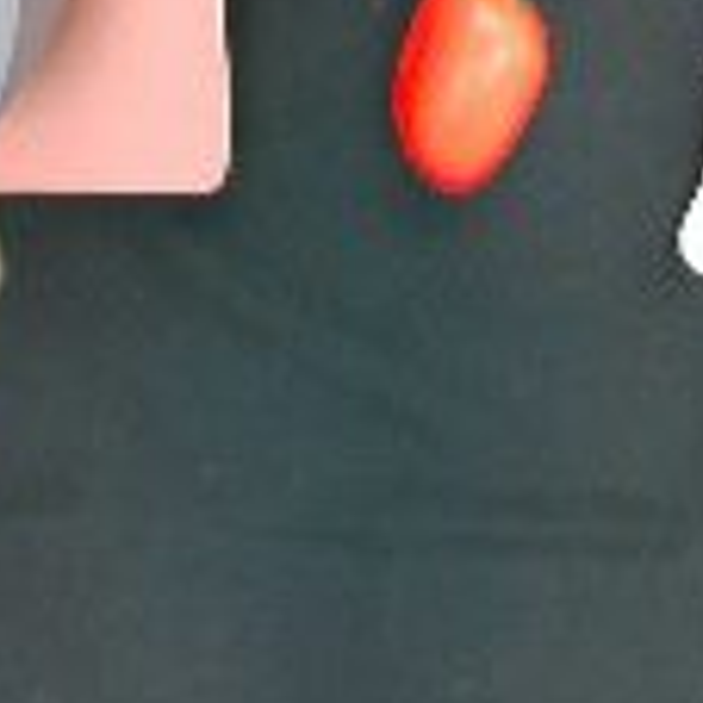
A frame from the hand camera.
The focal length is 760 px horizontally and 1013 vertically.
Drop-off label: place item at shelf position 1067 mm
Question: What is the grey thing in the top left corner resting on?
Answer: The grey thing appears to be resting on a flat pink object with a rounded corner.

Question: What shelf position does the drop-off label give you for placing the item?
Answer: The label gives a shelf position of 1067 mm.

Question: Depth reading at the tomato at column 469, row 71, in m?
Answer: 0.281m

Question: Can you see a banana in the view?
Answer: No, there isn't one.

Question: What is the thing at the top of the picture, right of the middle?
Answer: It is a shiny, rounded red object that looks like a small tomato.

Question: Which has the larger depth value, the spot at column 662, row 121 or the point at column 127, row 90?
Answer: the spot at column 662, row 121

